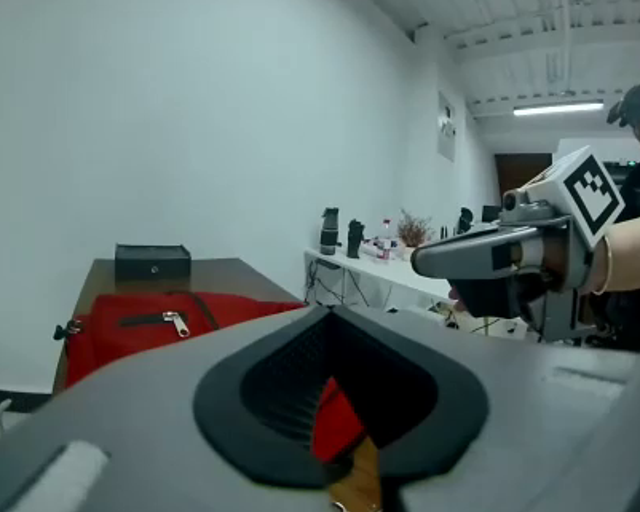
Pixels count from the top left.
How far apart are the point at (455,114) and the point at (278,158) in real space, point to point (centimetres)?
209.4 cm
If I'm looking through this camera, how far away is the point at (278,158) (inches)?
43.4 in
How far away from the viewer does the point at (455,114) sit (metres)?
2.002 m
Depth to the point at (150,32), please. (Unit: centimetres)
55.1 cm
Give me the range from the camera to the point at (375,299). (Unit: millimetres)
1724 mm
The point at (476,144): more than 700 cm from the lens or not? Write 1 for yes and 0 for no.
0
